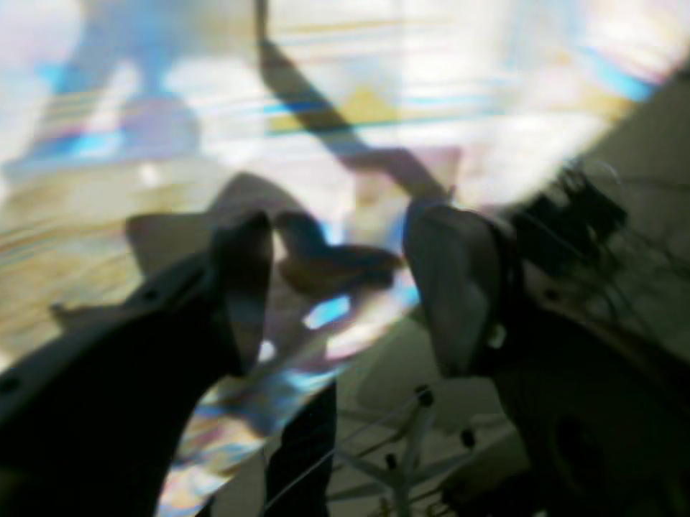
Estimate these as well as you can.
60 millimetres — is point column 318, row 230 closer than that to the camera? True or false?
False
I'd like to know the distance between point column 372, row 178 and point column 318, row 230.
22 millimetres
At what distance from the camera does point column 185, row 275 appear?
85 millimetres
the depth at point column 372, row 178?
107 millimetres
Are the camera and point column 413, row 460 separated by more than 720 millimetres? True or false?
True
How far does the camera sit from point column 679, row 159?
1118 millimetres
